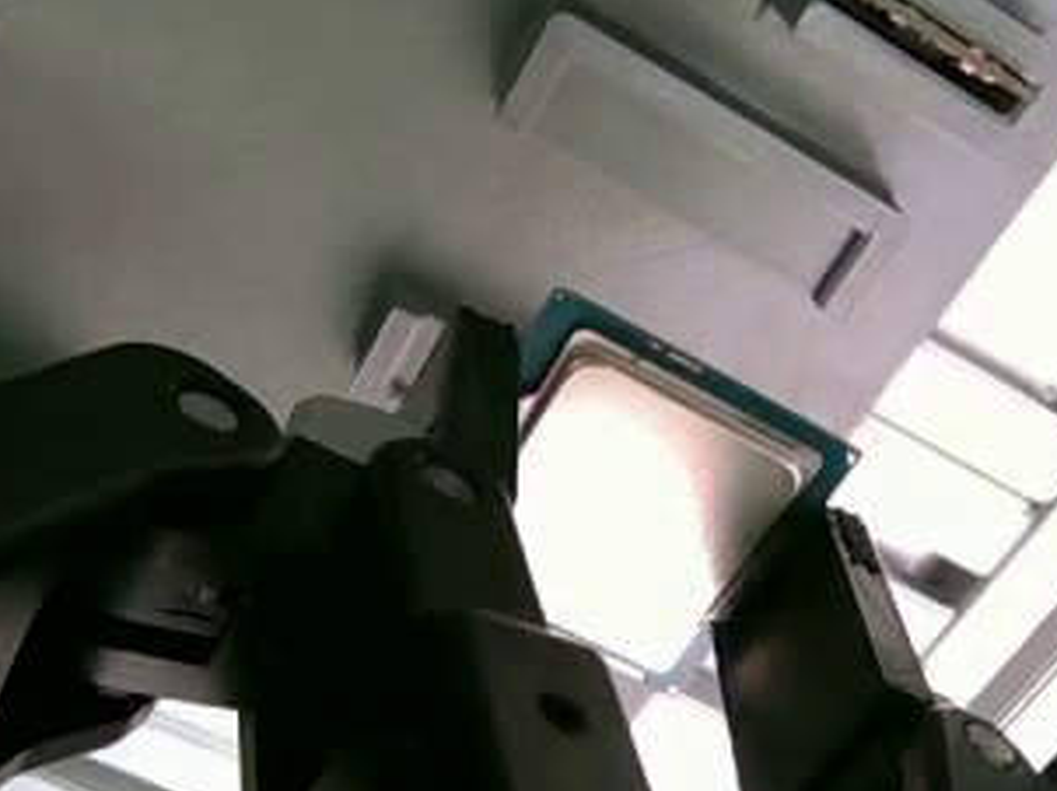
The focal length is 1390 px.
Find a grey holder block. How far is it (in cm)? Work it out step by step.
Location: (589, 92)
Edges: (529, 60), (881, 270)
Size in pixels = √((881 - 529)² + (270 - 60)²) = 410 px
Real size ≈ 5.8 cm
Distance from the camera = focal length × real size / size in pixels = 1390 × 5.8 / 410 = 19.7 cm
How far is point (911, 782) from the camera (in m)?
0.12
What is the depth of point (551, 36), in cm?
18.3
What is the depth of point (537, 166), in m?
0.20
